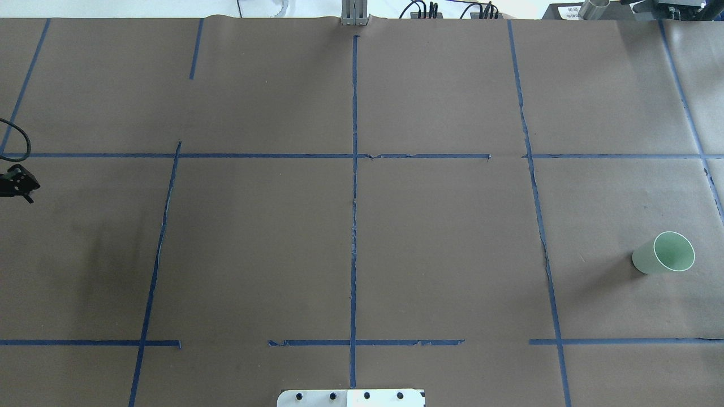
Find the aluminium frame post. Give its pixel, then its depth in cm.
(353, 12), 99.0 cm
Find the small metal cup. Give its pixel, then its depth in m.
(590, 10), 1.074 m
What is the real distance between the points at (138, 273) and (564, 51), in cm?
113.2
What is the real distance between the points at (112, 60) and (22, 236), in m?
0.465
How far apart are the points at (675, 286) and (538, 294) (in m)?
0.283
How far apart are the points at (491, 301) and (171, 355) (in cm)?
63.1
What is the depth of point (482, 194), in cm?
86.5
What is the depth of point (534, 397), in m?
0.725
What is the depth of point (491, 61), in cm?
99.3
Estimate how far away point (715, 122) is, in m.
0.935
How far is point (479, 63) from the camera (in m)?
0.992
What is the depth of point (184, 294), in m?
0.788
